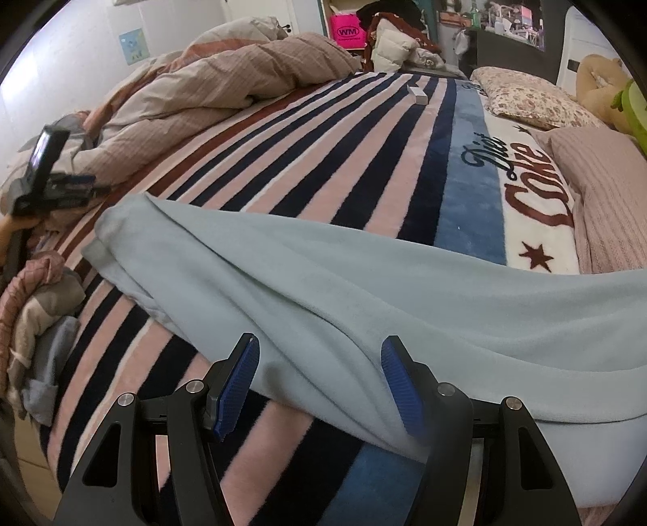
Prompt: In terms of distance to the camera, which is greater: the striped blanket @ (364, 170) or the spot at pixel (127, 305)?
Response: The striped blanket @ (364, 170)

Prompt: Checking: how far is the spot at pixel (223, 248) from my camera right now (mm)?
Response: 208 millimetres

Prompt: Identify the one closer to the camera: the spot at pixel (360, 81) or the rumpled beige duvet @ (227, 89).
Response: The rumpled beige duvet @ (227, 89)

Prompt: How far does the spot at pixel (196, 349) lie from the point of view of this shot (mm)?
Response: 164 millimetres

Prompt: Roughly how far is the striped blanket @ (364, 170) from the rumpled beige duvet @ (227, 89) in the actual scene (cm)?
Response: 49.6 centimetres

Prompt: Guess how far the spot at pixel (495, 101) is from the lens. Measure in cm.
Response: 35.2 centimetres

